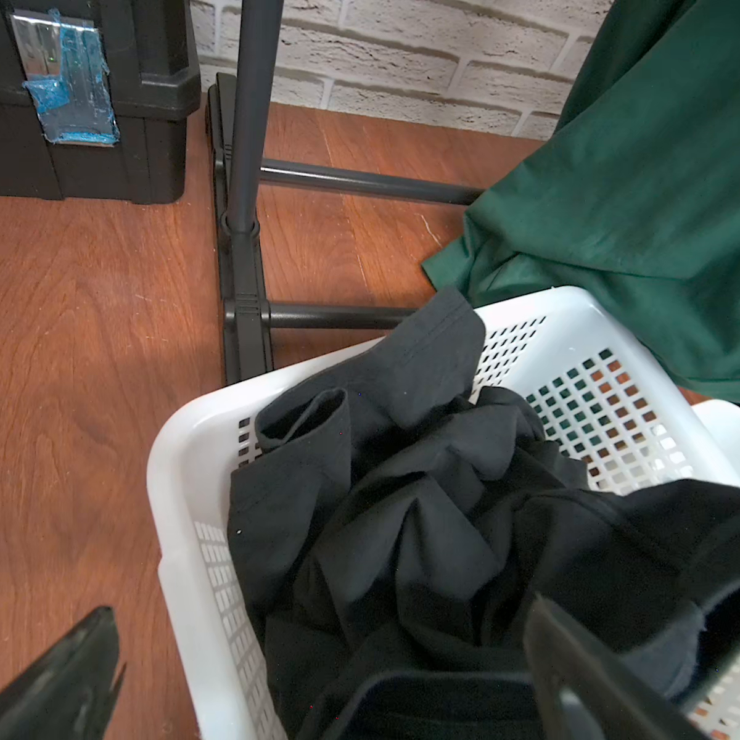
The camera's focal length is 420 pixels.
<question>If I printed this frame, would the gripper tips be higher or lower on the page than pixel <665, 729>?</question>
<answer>Higher</answer>
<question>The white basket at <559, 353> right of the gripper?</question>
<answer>Yes</answer>
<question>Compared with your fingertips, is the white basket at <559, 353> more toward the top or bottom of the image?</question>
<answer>Top</answer>
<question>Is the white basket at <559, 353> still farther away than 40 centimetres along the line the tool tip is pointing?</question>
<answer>No</answer>
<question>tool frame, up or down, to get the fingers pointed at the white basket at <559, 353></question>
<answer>Down</answer>
